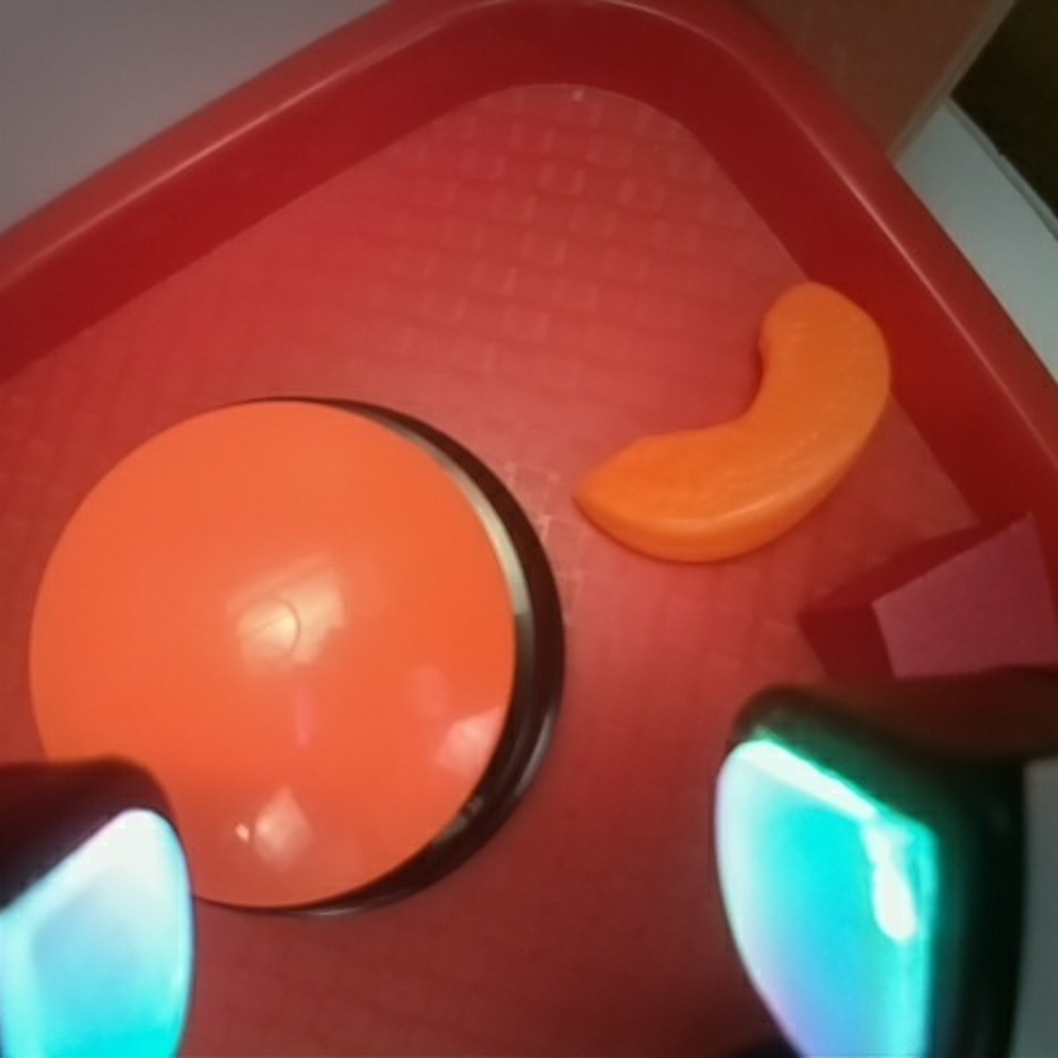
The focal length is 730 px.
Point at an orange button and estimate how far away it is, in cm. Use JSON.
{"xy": [278, 611], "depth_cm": 9.8}
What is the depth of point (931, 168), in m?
0.144
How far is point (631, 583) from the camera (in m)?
0.130
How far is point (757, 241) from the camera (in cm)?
14.0
